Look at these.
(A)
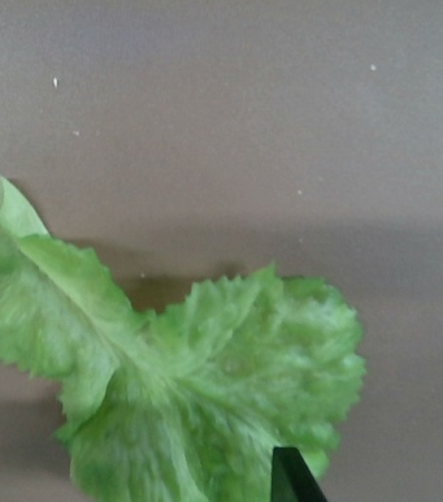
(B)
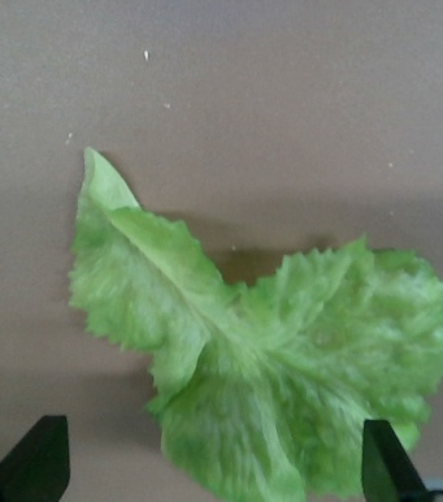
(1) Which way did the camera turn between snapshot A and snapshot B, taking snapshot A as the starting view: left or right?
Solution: Left
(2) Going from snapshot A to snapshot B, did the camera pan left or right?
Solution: Left
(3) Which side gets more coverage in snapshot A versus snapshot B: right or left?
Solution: Right
